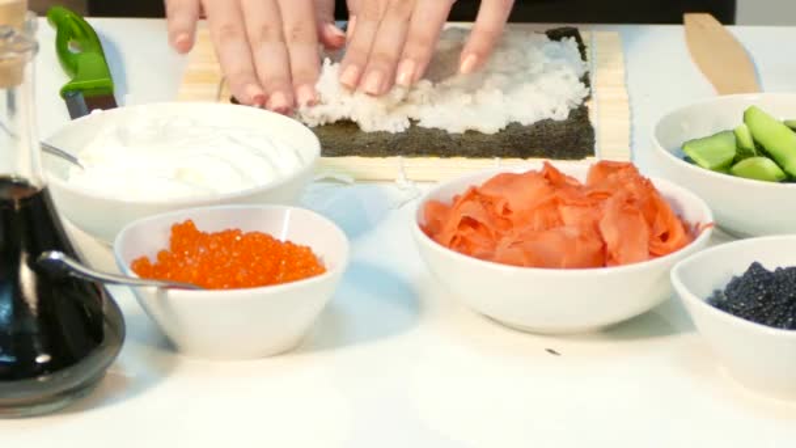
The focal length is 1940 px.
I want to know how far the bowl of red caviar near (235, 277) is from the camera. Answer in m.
Roughly 0.869 meters

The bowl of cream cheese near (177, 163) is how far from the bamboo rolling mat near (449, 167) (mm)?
Roughly 189 millimeters

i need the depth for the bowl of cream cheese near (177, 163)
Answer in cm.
Roughly 97.7 centimeters

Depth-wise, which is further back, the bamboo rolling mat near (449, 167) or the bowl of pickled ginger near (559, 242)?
The bamboo rolling mat

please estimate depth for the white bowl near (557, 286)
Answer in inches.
Roughly 34.1 inches

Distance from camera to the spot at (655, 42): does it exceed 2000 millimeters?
Nope

